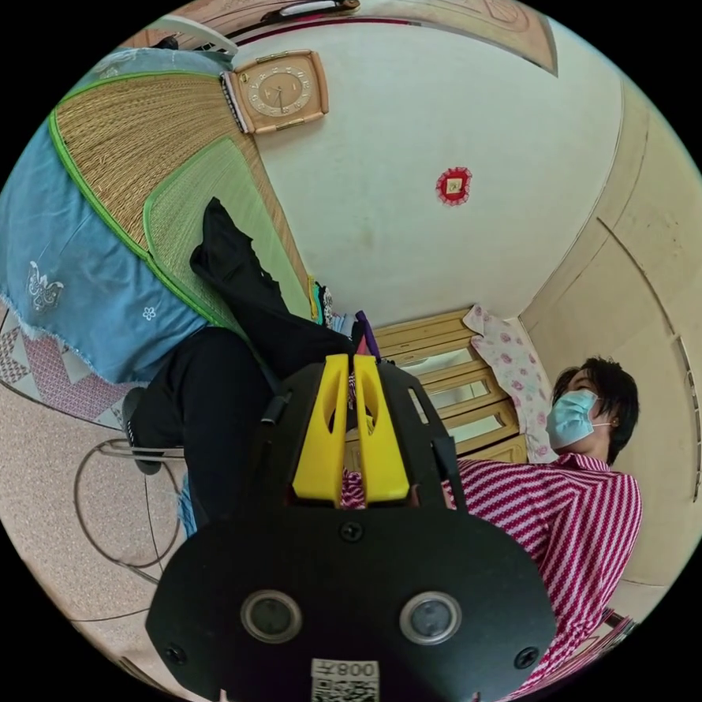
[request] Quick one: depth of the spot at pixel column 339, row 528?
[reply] 4.5 centimetres
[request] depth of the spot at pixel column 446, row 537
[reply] 4.1 centimetres
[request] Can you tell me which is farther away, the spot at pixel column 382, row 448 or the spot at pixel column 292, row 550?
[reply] the spot at pixel column 382, row 448
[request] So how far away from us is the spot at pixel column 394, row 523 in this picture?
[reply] 4.5 centimetres
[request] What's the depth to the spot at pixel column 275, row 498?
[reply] 5.6 centimetres
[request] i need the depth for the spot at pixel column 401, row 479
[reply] 6.2 centimetres
